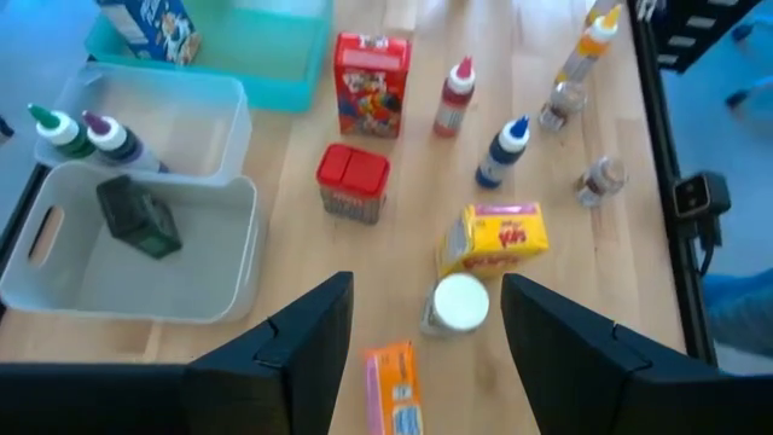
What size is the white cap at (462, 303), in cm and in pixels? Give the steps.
Actual size ≈ 4.5 cm
Opposite edges: (440, 281), (481, 322)
Size in the image = √((481 − 440)² + (322 − 281)²) = 58 px
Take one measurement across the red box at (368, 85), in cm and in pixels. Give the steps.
Actual size ≈ 7.0 cm
Opposite edges: (336, 82), (404, 89)
Size in the image = √((404 − 336)² + (89 − 82)²) = 68 px
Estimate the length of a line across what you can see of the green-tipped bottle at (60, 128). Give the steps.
Actual size ≈ 2.9 cm
Opposite edges: (51, 143), (68, 117)
Size in the image = √((68 − 51)² + (143 − 117)²) = 31 px
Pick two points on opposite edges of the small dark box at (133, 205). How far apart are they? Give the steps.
Actual size ≈ 8.9 cm
Opposite edges: (121, 177), (156, 258)
Size in the image = √((156 − 121)² + (258 − 177)²) = 88 px
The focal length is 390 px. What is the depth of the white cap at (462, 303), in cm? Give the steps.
Distance = focal length × actual size ÷ size in the image = 390 × 4.5 ÷ 58 = 30.3 cm
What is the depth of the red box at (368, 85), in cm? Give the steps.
Distance = focal length × actual size ÷ size in the image = 390 × 7.0 ÷ 68 = 40.1 cm
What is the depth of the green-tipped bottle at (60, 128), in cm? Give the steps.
Distance = focal length × actual size ÷ size in the image = 390 × 2.9 ÷ 31 = 36.5 cm
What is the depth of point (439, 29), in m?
0.563
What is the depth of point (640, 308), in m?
0.435
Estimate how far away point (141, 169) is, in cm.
40.5
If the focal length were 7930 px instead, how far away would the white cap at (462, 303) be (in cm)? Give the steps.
Distance = focal length × actual size ÷ size in the image = 7930 × 4.5 ÷ 58 = 615.3 cm
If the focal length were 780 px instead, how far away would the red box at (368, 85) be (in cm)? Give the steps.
Distance = focal length × actual size ÷ size in the image = 780 × 7.0 ÷ 68 = 80.3 cm
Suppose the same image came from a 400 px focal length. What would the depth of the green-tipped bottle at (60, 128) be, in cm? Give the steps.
Distance = focal length × actual size ÷ size in the image = 400 × 2.9 ÷ 31 = 37.4 cm
